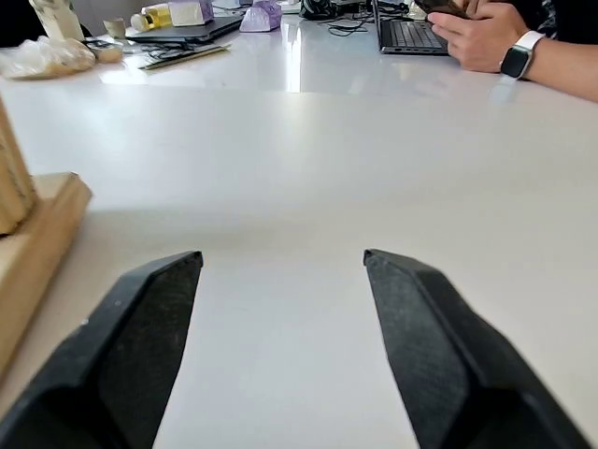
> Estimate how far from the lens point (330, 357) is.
Estimated at 14.3 centimeters.
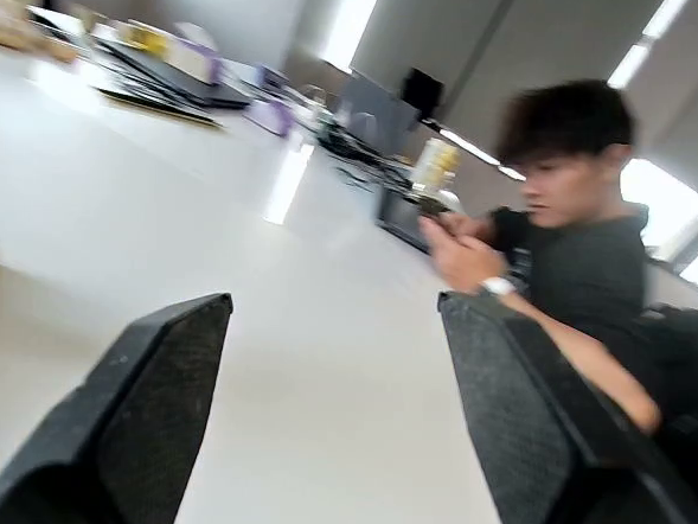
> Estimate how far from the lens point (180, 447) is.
Estimated at 7.0 centimeters.
